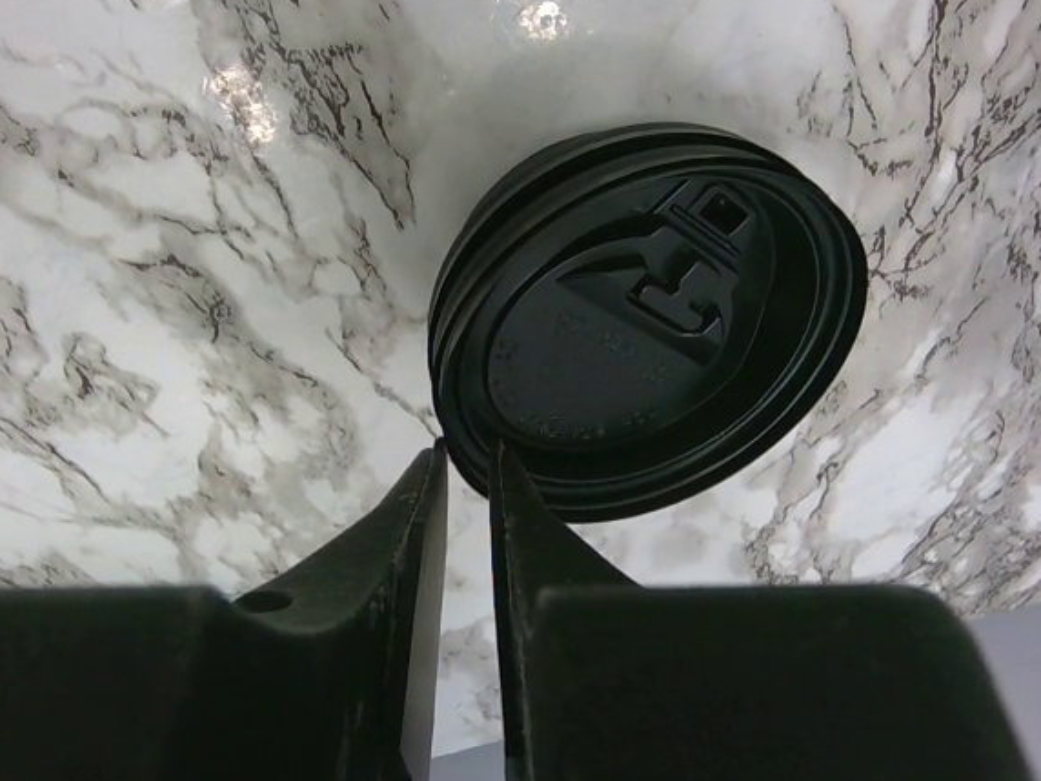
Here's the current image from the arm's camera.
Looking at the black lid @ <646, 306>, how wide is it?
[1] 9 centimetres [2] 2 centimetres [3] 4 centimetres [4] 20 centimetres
1

